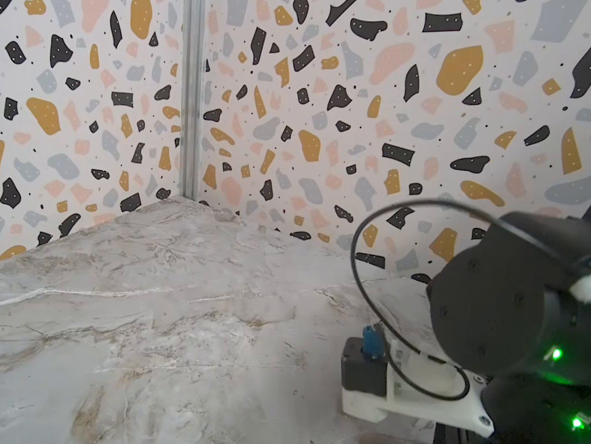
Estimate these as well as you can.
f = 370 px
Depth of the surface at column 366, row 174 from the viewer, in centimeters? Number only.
73
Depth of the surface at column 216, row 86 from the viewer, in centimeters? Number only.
81
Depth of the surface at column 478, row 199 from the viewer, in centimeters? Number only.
67
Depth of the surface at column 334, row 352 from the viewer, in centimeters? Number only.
46
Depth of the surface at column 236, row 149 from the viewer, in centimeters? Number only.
83
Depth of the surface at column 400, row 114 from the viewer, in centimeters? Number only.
69
